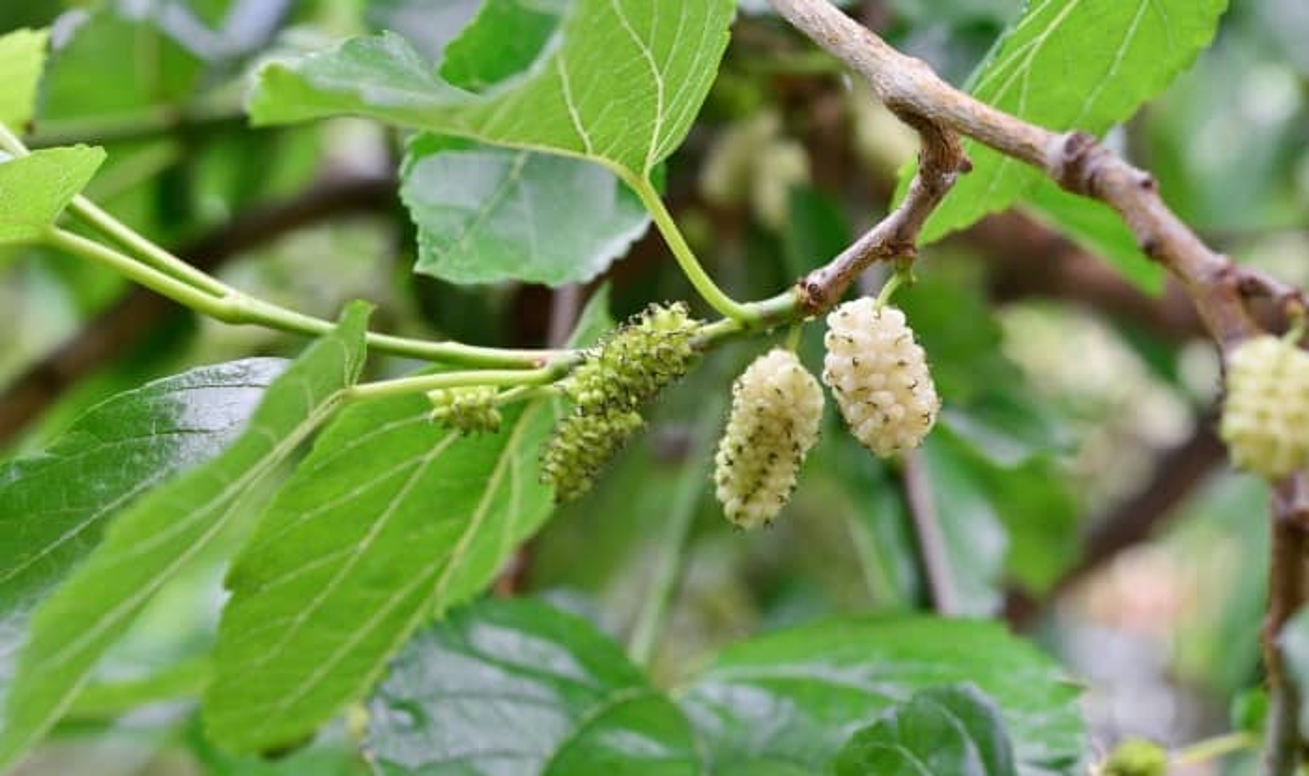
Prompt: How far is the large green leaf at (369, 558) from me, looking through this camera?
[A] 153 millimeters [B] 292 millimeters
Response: B

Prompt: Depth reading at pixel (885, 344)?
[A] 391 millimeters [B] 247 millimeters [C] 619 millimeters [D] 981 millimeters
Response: B

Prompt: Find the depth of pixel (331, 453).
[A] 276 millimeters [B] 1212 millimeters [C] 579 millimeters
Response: A

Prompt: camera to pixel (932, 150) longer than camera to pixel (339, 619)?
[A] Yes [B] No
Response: B

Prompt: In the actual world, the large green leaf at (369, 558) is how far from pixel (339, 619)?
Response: 10 millimeters.

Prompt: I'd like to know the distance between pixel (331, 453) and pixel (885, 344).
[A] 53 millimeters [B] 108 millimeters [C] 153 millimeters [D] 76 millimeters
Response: D

